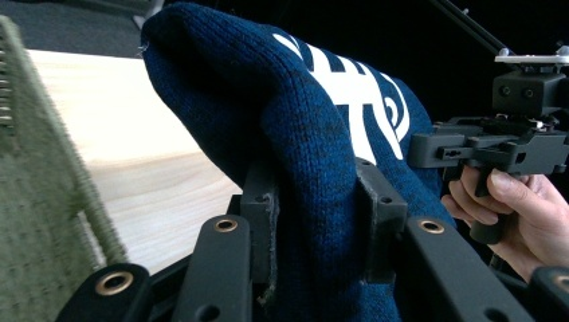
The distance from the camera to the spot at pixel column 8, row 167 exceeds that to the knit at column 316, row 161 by 173 mm.
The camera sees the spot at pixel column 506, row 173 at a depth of 214 mm.
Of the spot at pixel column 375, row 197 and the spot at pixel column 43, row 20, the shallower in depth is the spot at pixel column 375, row 197.
